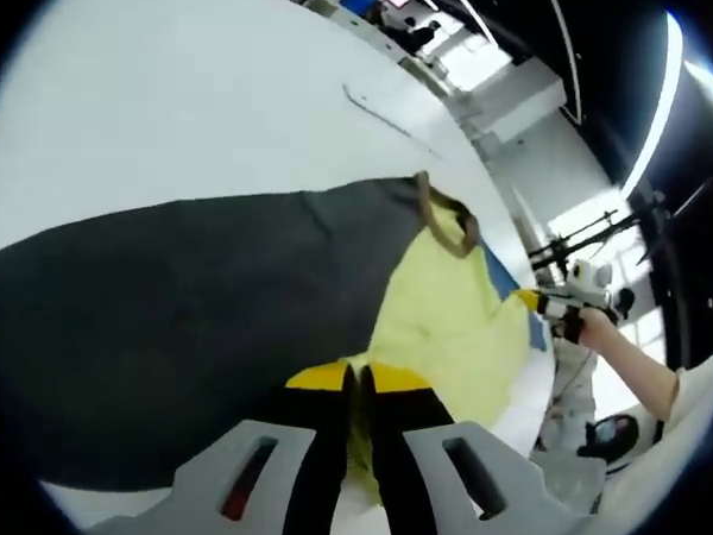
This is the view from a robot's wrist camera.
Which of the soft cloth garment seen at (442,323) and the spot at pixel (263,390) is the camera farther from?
The soft cloth garment seen at (442,323) is deeper.
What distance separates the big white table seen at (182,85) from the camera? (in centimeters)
It's about 11.6 cm away.
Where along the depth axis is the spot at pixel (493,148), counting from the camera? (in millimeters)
3040 mm from the camera.
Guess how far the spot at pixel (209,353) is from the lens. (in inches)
It's roughly 3.3 in from the lens.
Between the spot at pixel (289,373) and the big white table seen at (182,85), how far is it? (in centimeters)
They're about 20.9 cm apart.
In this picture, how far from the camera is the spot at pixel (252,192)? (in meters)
It's 0.133 m away.
